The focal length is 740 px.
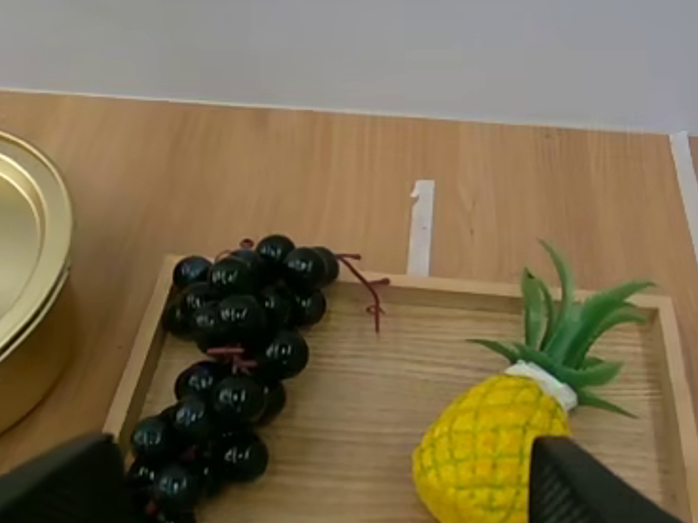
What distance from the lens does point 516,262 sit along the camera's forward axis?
16.11 inches

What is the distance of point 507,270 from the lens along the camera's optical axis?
40.6 cm

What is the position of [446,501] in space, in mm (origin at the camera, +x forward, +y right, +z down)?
(273, 37, 90)

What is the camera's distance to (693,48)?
0.419 meters

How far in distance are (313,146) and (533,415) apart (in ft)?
0.829

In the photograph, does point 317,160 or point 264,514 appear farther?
point 317,160

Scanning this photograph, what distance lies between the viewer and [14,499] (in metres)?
0.091

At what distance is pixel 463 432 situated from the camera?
276 mm

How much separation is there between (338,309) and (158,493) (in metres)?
0.132

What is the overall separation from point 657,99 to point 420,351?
0.764ft

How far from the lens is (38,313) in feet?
1.036

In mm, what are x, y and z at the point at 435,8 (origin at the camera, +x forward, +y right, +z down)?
(423, 50, -146)

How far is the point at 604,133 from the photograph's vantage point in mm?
472

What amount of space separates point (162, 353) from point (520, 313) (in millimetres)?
180

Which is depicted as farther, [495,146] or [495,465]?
[495,146]

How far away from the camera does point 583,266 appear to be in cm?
40.5

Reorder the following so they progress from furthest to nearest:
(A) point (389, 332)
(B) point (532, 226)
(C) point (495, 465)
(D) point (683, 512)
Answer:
(B) point (532, 226)
(A) point (389, 332)
(D) point (683, 512)
(C) point (495, 465)

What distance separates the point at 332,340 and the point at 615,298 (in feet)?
0.462

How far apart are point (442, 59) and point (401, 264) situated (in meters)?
0.134

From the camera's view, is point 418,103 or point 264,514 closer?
point 264,514

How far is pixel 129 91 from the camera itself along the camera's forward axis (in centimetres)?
50.7

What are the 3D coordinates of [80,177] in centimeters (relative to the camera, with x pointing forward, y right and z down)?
(46.6, -16.3, -5.2)

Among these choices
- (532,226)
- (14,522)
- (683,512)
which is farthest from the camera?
(532,226)
